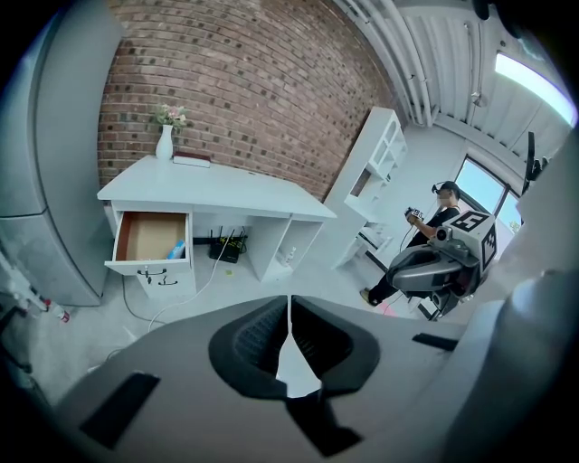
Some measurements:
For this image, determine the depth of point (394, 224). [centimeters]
That's 231.9 centimeters.

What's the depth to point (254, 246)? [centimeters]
Somewhere near 135.8 centimeters.

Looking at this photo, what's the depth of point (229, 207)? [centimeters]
Close to 59.0 centimeters.

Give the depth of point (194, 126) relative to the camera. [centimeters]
71.6 centimeters.

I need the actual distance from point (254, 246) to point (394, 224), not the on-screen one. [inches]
101.5 inches

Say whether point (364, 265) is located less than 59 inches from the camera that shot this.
nope

